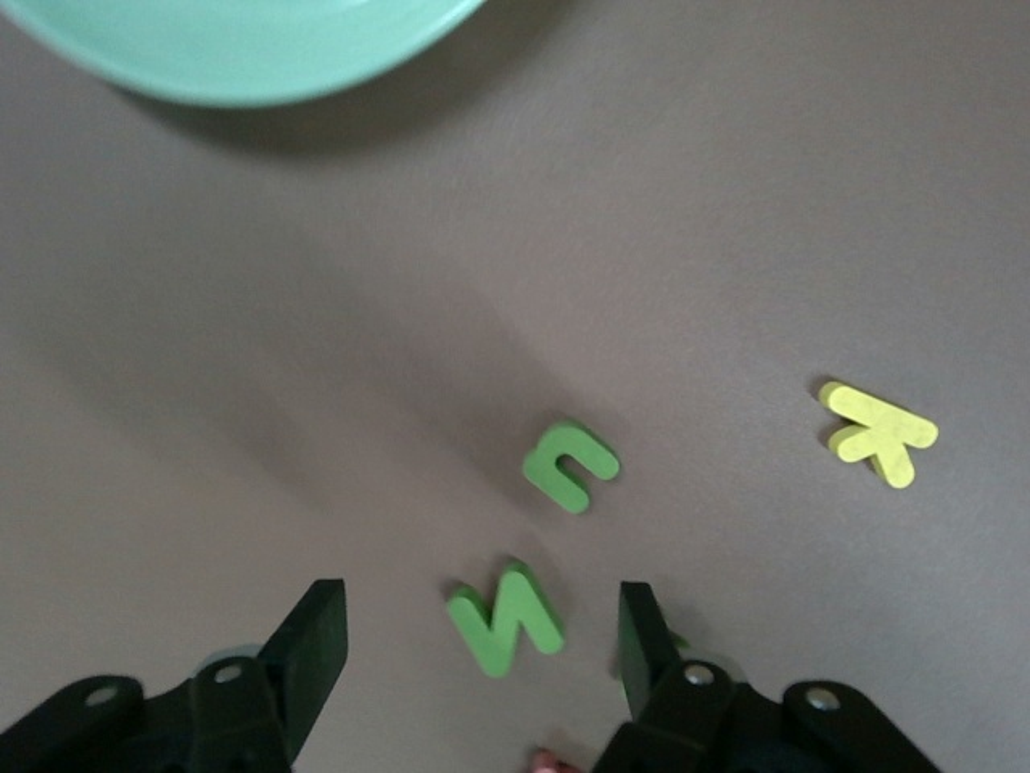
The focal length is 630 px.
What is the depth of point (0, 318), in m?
0.209
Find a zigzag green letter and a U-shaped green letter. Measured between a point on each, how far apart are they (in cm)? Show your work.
Zigzag green letter: pixel (504, 614), depth ≈ 20.7 cm
U-shaped green letter: pixel (557, 440), depth ≈ 19.4 cm
Difference in the image plane ≈ 6.1 cm
Depth difference = 20.7 - 19.4 = 1.3 cm
Straight-line distance = sqrt(difference in the image plane^2 + depth difference^2) = sqrt(6.1^2 + 1.3^2) = 6.2 cm
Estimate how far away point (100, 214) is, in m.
0.199
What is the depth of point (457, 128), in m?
0.184
